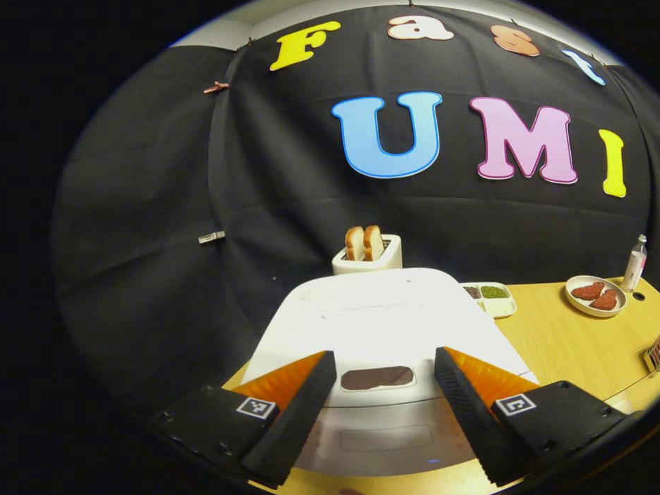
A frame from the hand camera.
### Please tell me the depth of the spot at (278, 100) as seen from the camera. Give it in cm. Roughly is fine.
61 centimeters from the camera.

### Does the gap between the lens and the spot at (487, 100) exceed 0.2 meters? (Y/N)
Y.

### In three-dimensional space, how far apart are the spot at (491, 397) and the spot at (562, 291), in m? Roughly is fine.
About 0.63 meters apart.

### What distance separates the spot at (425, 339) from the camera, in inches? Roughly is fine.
Close to 7 inches.

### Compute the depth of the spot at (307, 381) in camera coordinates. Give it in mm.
The depth is 105 millimeters.

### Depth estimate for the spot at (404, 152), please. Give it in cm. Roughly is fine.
Close to 54 centimeters.

